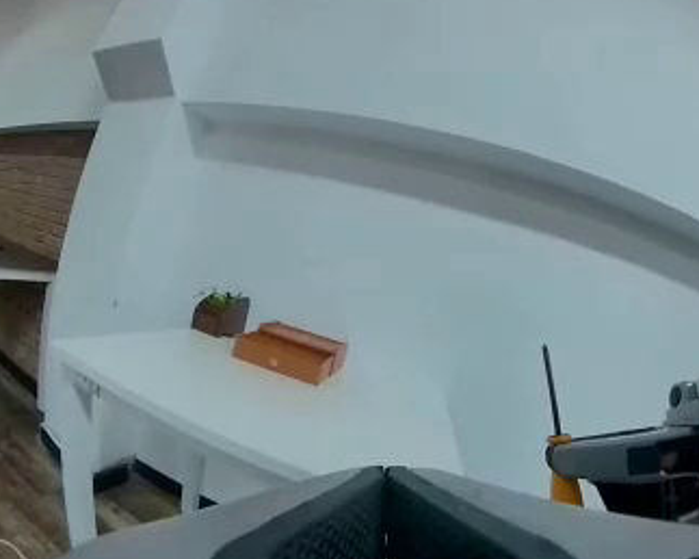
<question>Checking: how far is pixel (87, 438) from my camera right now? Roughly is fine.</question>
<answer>64 cm</answer>
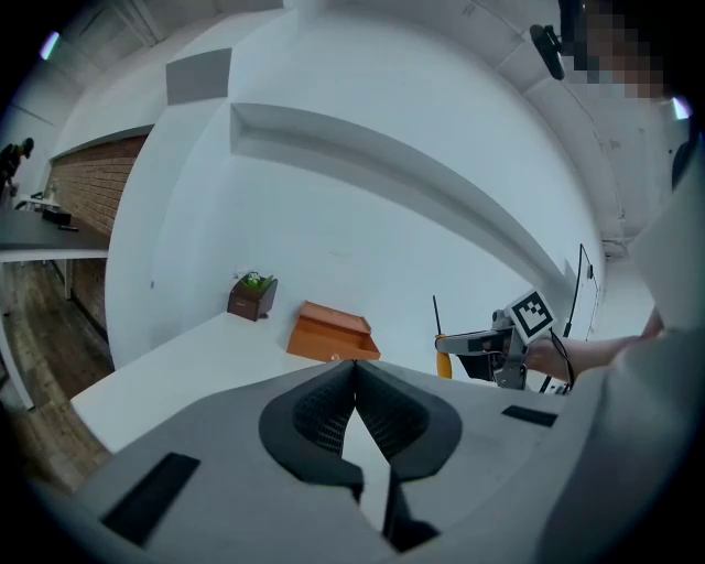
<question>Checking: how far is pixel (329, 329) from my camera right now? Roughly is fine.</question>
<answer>56 cm</answer>
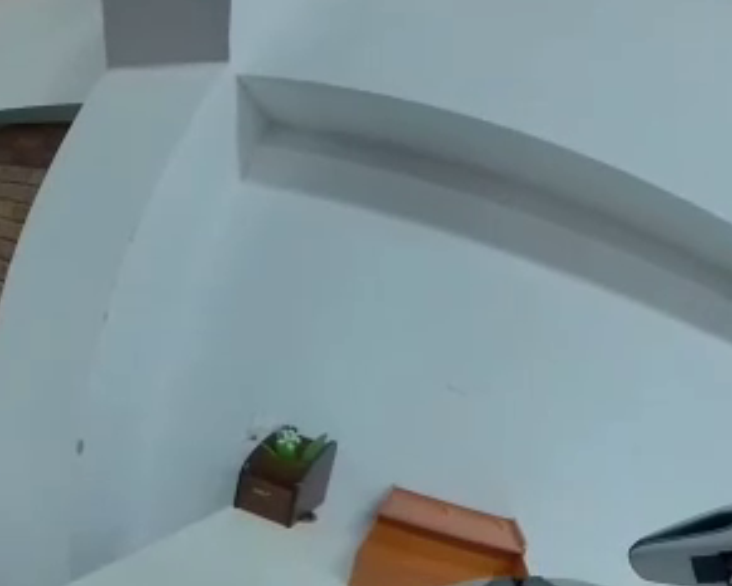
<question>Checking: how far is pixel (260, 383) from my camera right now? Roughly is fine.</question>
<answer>84 cm</answer>
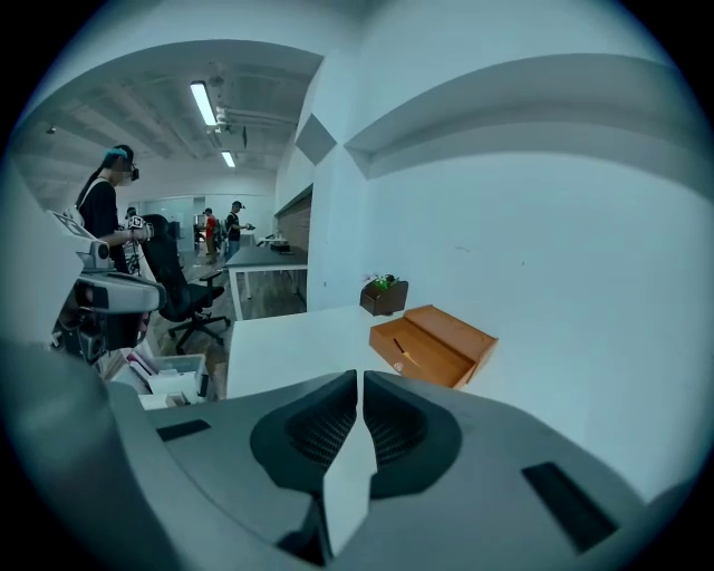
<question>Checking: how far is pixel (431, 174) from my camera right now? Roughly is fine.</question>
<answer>55 cm</answer>
